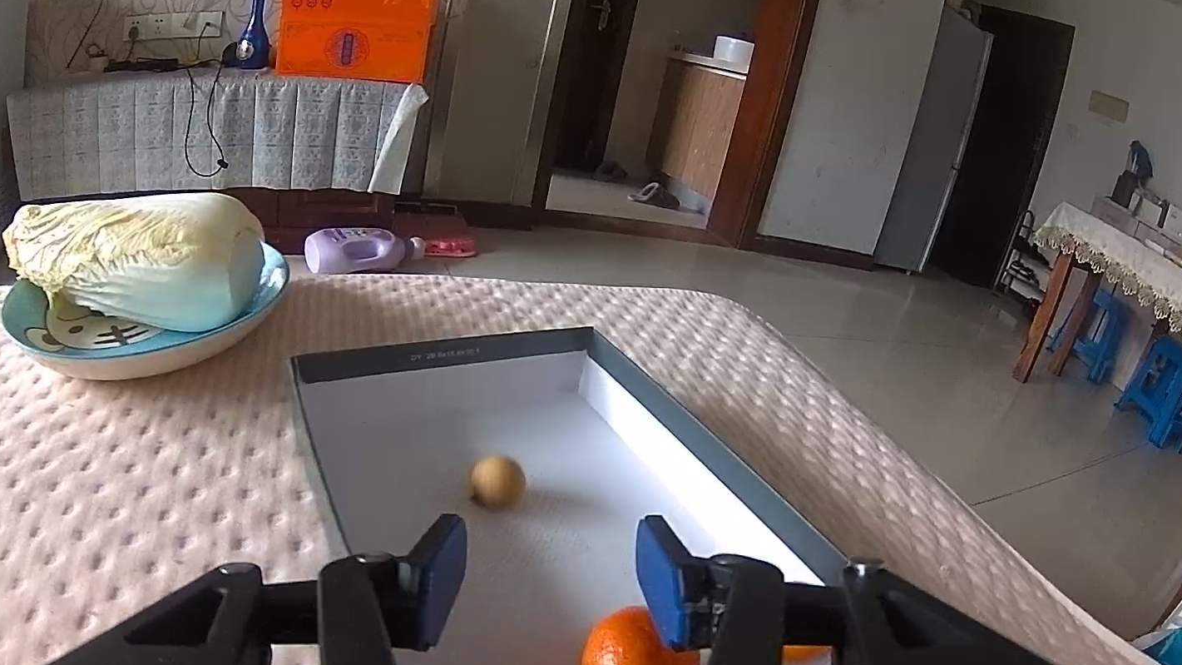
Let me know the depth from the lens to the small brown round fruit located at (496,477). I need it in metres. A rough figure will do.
I'd estimate 0.27 m.
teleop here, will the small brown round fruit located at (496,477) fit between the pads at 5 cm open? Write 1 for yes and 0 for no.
1
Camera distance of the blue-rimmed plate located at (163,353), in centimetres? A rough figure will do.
Looks like 28 cm.
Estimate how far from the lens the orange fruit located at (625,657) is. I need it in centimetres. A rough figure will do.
18 cm from the camera.
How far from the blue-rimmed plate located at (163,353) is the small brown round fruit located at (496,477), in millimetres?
It comes to 192 mm.
